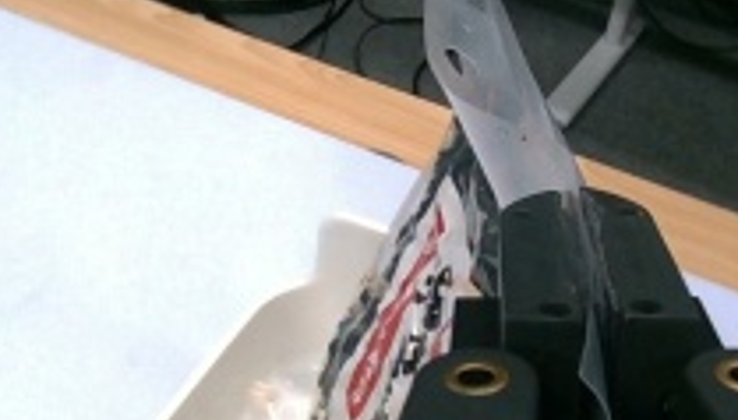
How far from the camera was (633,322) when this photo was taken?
0.250ft

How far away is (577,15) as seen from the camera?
174.3 centimetres

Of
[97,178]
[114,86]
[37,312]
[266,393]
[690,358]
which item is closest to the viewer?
[690,358]

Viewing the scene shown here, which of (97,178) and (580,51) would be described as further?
(580,51)

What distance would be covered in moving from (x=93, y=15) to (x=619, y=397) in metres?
0.574

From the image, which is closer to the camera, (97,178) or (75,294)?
(75,294)

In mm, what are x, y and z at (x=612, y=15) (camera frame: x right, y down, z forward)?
(519, -415, 1585)

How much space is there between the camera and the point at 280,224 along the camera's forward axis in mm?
415

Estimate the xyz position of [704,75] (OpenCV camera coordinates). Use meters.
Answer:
(0.728, -0.294, 1.581)

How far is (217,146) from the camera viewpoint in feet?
1.502

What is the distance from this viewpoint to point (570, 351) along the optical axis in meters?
0.078

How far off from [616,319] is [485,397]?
19 millimetres

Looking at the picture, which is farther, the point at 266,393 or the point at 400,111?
the point at 400,111

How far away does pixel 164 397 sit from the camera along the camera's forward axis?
34.5cm

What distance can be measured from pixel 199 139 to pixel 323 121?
8.0 centimetres

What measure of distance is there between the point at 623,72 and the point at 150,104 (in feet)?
4.312

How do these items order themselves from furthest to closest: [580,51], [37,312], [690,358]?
[580,51]
[37,312]
[690,358]

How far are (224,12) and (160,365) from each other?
1453 mm

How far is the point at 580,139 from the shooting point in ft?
4.712

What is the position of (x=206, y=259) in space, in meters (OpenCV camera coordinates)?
(-0.078, 0.025, 0.399)

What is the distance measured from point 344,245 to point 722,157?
1.305m

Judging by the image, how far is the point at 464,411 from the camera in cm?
6.7

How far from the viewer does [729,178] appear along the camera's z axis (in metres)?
1.356
